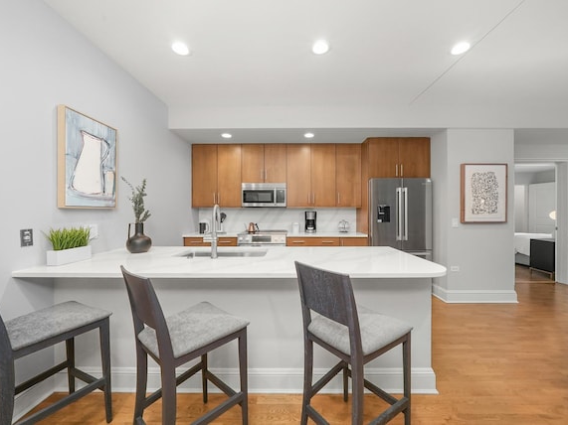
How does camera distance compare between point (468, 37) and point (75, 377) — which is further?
point (468, 37)

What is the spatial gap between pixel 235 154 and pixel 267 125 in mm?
1008

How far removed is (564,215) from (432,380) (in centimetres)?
458

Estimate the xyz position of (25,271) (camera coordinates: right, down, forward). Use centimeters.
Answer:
(-149, 34, 159)

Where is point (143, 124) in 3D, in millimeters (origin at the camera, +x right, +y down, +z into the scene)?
(-1488, -932, 2938)

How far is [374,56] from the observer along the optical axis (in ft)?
7.77

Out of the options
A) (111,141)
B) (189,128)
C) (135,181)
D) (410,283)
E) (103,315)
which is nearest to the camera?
(103,315)

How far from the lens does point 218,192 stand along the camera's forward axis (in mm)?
4376

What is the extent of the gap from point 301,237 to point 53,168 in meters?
2.99

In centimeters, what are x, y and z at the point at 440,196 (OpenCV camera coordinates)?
(212, -22, 380)

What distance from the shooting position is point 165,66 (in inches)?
99.4

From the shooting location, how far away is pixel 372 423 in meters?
1.25

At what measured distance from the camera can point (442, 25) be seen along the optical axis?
1967 mm

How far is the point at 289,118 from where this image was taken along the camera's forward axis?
3.53m

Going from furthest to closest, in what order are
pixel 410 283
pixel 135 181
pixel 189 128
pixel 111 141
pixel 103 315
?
pixel 189 128 > pixel 135 181 > pixel 111 141 > pixel 410 283 > pixel 103 315

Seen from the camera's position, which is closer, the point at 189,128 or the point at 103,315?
the point at 103,315

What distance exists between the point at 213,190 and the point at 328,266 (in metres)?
3.10

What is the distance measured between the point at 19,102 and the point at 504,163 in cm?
484

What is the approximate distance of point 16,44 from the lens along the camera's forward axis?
159 cm

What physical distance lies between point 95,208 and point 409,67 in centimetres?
296

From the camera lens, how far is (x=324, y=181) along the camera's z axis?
172 inches

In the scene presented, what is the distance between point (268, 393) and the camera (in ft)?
6.00

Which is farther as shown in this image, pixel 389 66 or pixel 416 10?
pixel 389 66
